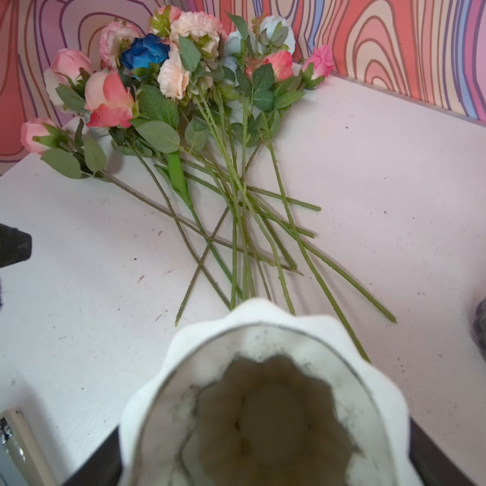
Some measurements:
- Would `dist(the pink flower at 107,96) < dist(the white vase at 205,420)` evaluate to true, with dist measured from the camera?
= no
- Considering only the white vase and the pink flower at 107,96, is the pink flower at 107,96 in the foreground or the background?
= the background
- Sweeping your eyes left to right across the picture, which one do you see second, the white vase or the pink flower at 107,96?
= the white vase
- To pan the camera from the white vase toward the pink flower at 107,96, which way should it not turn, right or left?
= right
